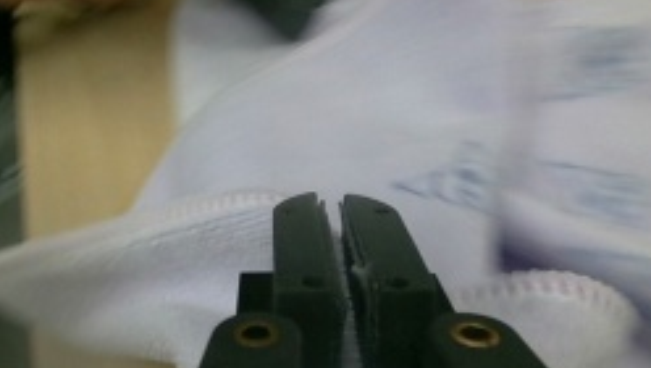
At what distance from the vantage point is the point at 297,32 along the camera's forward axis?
0.244 m

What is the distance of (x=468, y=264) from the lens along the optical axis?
0.533ft

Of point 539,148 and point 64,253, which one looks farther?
point 539,148

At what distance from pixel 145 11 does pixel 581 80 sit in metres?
0.226

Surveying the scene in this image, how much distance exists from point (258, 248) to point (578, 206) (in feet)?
0.314

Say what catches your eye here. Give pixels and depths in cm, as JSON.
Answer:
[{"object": "cloth", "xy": [355, 90], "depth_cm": 21.7}]

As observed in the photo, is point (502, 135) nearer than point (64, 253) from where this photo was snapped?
No

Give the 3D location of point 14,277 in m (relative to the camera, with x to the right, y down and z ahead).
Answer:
(-0.088, 0.026, 0.154)

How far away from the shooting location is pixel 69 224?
22.7cm

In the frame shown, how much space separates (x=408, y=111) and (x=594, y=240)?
0.078 meters

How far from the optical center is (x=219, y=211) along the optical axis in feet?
0.445

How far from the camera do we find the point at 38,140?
0.270 metres

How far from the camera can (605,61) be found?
0.202 m

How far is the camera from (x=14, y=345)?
0.291 m

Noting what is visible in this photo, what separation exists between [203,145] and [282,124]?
32 mm

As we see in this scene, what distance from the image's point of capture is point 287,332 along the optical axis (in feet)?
0.230

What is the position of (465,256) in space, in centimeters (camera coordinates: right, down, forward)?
(3.9, 2.1, 16.4)

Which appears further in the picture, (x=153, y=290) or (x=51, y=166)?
(x=51, y=166)
